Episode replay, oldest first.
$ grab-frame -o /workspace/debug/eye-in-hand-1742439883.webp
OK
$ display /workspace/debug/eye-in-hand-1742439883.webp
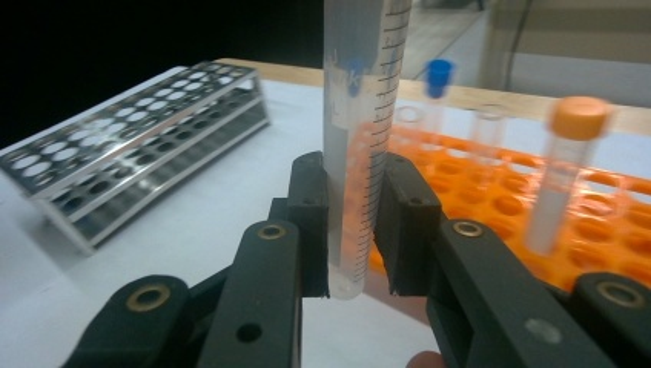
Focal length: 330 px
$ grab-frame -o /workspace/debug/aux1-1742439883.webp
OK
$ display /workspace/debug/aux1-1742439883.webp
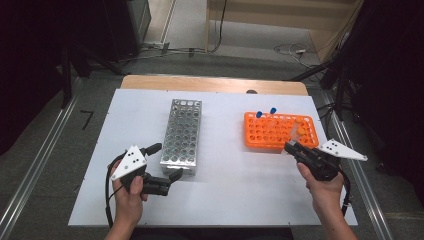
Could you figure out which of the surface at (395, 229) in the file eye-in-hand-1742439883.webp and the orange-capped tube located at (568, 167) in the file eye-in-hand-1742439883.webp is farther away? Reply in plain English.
That's the orange-capped tube located at (568, 167) in the file eye-in-hand-1742439883.webp.
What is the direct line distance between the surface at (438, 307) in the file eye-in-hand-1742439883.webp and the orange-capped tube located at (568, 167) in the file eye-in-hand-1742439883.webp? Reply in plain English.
About 11.5 cm apart.
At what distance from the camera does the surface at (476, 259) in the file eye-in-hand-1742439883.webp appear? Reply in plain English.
The surface at (476, 259) in the file eye-in-hand-1742439883.webp sits about 6.4 cm away.
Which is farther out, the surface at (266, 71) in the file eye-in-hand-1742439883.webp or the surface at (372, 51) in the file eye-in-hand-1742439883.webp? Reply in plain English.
That would be the surface at (266, 71) in the file eye-in-hand-1742439883.webp.
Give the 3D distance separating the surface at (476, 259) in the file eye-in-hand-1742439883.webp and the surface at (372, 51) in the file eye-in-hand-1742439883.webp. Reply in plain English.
Just about 4.4 cm.
